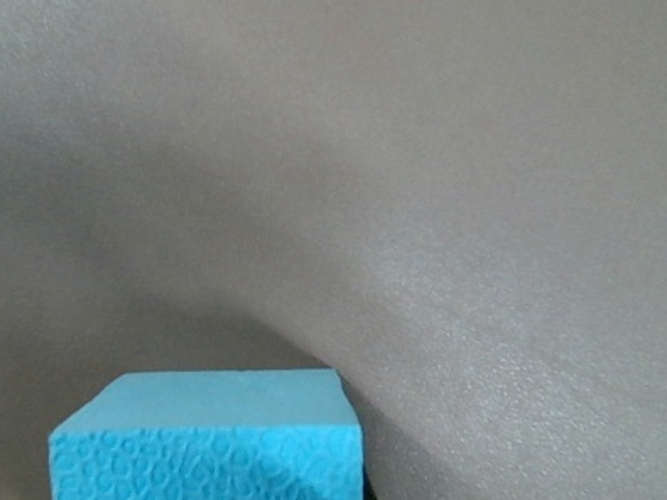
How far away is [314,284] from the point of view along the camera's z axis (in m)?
0.18

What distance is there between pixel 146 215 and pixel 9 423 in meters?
0.07

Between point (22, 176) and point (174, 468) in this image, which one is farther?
point (22, 176)

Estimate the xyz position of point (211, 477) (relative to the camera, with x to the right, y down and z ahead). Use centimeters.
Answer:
(-2.3, 4.2, 11.9)

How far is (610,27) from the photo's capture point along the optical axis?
184 mm

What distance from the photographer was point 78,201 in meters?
0.17

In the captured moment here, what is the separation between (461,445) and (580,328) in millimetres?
45

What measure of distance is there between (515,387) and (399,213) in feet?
0.19

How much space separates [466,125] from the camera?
0.594 ft

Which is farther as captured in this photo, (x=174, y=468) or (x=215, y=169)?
(x=215, y=169)

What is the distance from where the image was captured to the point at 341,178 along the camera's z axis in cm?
17.9

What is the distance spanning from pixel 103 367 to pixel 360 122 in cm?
9.7

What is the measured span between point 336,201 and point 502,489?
9.0 centimetres

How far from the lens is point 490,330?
0.18 metres

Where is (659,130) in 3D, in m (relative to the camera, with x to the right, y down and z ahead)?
(0.087, -0.032, 0.185)

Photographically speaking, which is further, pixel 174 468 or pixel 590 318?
pixel 590 318

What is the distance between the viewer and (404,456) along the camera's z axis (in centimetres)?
18.0

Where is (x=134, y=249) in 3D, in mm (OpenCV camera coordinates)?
(-55, 0, 174)

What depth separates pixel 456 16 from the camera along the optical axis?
0.594 feet

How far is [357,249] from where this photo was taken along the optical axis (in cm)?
17.9

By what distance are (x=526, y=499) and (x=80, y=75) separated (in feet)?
0.55
